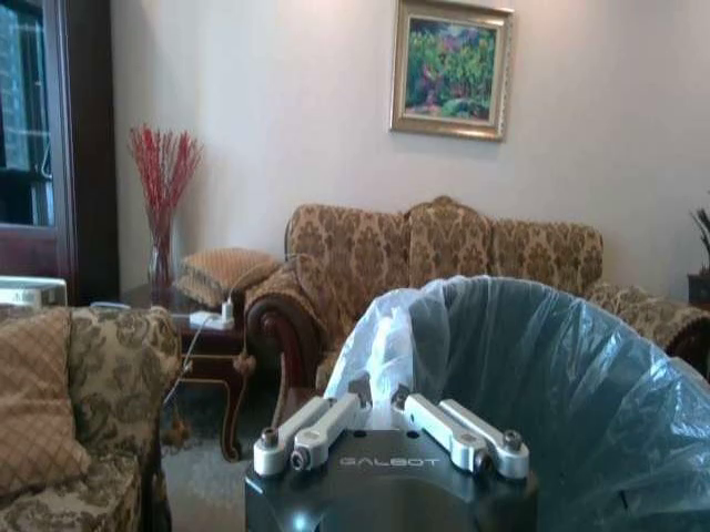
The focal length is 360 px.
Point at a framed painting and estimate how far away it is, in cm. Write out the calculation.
Position in the image: (452, 47)
Opposite edges: (394, 64), (509, 73)
Apparent size = sqrt((509 - 394)**2 + (73 - 64)**2) = 115 px
True size ~ 80.3 cm
Depth = focal length * true size / apparent size = 360 * 80.3 / 115 = 251.4 cm
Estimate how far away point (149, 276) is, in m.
2.23
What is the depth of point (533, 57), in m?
2.52
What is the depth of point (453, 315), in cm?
28.7
